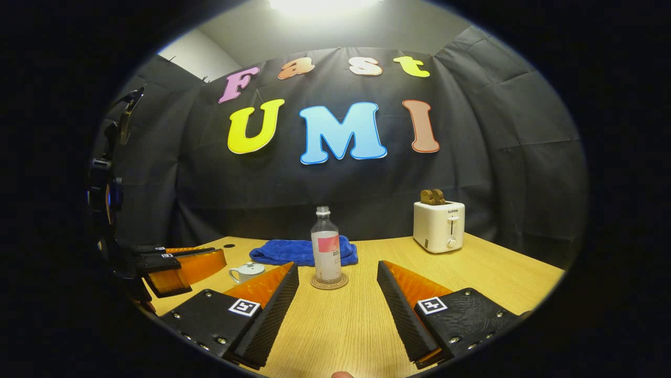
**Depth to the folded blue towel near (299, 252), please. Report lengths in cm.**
50.1 cm

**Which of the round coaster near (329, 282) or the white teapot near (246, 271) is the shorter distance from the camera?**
the white teapot

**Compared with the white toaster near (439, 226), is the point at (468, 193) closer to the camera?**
no

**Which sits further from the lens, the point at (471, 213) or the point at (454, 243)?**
the point at (471, 213)

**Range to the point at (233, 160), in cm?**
71.8 cm

